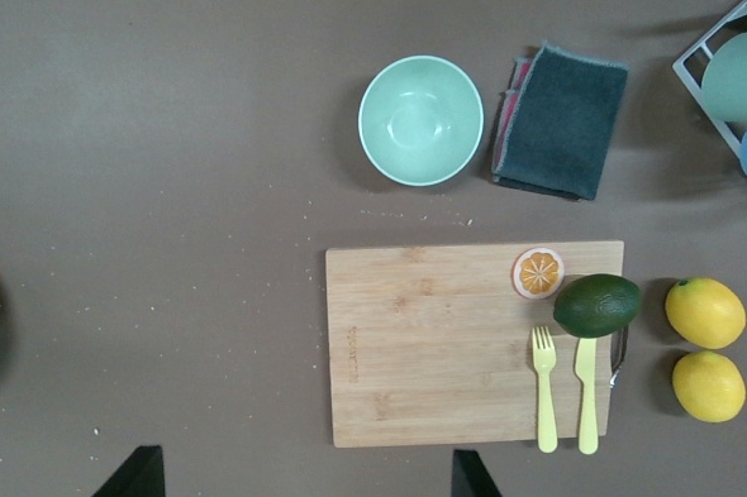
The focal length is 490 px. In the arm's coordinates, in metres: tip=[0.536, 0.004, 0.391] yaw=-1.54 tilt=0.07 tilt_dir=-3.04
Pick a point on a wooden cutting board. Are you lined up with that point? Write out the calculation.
Wooden cutting board: pixel (431, 324)
Spot straight below the gripper: (329, 272)
Offset right in the image ≈ 0.112 m
Offset up in the image ≈ -0.060 m
Image right, in the arm's axes = (cos(yaw), sin(yaw)) = (cos(-1.54), sin(-1.54)) = (0.031, -1.000)
Image up, in the arm's axes = (-sin(yaw), cos(yaw)) = (1.000, 0.031)
Move = offset right × image right + offset up × image up = 0.112 × (0.031, -1.000) + (-0.060) × (1.000, 0.031) = (-0.057, -0.114) m
Target = tip + move = (0.536, 0.004) + (-0.057, -0.114) = (0.479, -0.110) m
Length of the move = √((-0.057)² + (-0.114)²) = 0.127 m
Lined up (within 0.02 m)? 0.127 ≥ 0.02, so no
